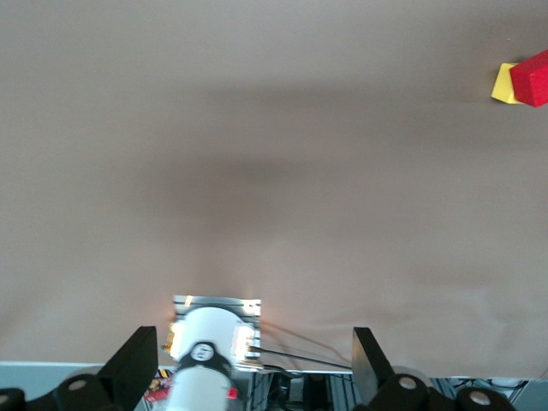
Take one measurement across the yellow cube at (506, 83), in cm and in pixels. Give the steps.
Actual size ≈ 5.9 cm
Opposite edges: (506, 62), (506, 103)
Apparent size = 103 - 62 = 41 px
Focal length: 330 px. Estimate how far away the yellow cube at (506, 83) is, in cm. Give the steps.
Distance from the camera = focal length * actual size / apparent size = 330 * 5.9 / 41 = 47.5 cm
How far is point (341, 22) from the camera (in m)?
0.468
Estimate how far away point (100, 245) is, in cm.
67.5
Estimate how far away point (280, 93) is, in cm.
51.9
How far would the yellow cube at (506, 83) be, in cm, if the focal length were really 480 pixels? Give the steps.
Distance from the camera = focal length * actual size / apparent size = 480 * 5.9 / 41 = 69.1 cm
